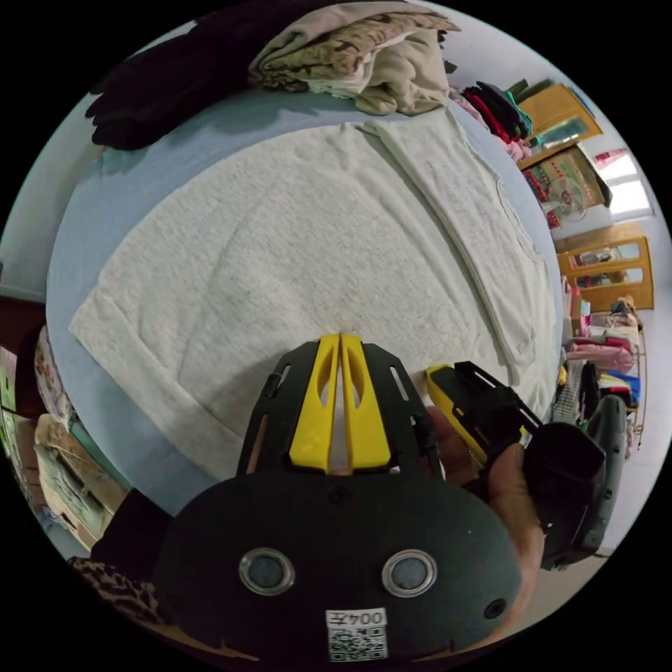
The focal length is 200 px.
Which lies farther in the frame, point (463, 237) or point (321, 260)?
point (463, 237)

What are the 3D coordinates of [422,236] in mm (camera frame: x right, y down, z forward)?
(97, -119, 193)

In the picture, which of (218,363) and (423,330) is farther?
(423,330)

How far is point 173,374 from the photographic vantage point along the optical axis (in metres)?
0.13

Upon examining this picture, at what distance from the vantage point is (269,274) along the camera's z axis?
0.15 meters

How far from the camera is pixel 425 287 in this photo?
0.641ft

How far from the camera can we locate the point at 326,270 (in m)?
0.17

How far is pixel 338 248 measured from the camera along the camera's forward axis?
0.17 m

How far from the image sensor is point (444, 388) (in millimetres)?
153

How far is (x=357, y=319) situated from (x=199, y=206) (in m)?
0.18

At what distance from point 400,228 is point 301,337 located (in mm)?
156

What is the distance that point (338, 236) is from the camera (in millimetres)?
168

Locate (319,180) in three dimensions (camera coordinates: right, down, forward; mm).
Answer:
(-18, -164, 161)

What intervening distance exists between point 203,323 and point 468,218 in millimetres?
350

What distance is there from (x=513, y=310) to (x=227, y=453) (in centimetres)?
41.0

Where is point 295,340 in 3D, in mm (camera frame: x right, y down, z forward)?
(-34, -2, 157)

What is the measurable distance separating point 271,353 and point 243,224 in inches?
4.56

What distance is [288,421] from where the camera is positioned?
7.2 cm

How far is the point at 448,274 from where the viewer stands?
0.674 feet

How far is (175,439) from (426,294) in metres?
0.29

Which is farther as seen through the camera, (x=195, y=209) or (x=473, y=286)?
(x=473, y=286)
